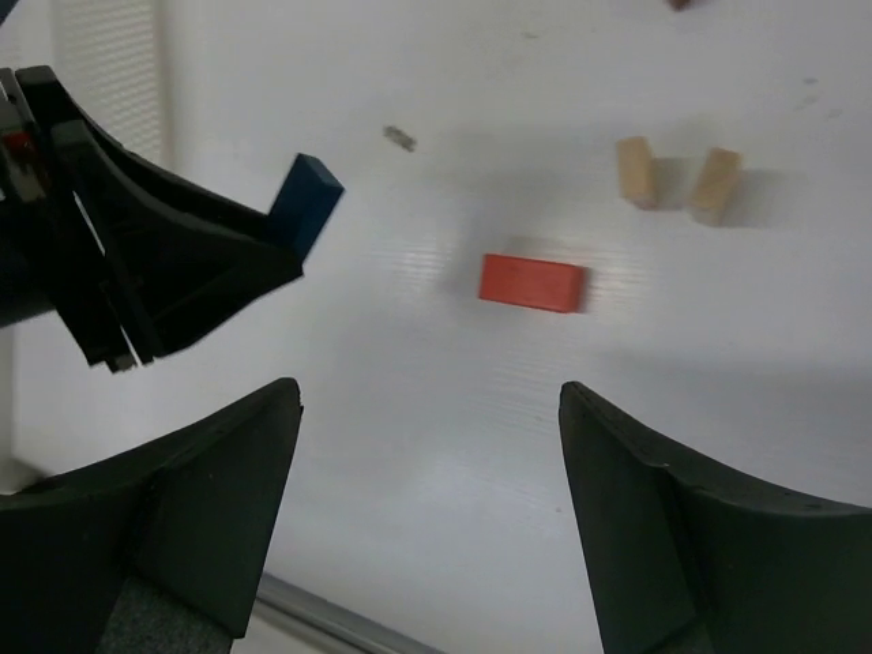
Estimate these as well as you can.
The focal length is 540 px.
Operator: Which way, left or right, should a helper shove the orange-red block seen at (512, 279), as seen by the camera, so the gap between it and the gripper grows?
Robot: right
Operator: Starting at the blue block seen at (309, 194) in the picture, which horizontal direction leads away from the orange-red block seen at (512, 279), right or left?
Robot: left
